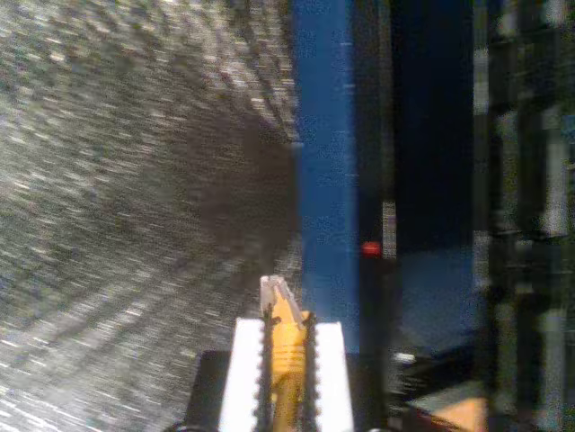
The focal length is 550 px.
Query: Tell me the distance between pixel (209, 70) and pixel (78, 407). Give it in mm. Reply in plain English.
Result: The direct distance between pixel (209, 70) and pixel (78, 407) works out to 215 millimeters.
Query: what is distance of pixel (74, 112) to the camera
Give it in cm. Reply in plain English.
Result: In this image, the depth of pixel (74, 112) is roughly 30.5 centimeters.
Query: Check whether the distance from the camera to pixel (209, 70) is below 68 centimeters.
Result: Yes.
